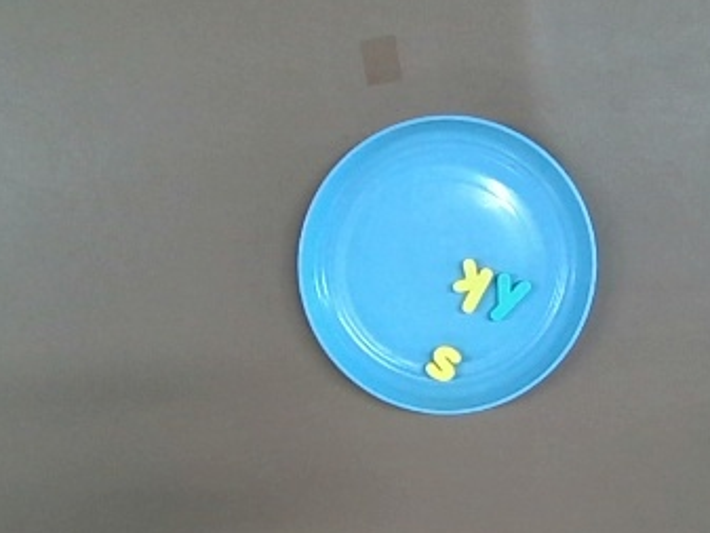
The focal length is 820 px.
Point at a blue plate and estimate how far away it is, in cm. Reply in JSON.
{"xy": [397, 241], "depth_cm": 55.6}
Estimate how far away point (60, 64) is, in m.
0.55
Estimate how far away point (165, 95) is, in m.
0.55
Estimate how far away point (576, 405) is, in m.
0.58
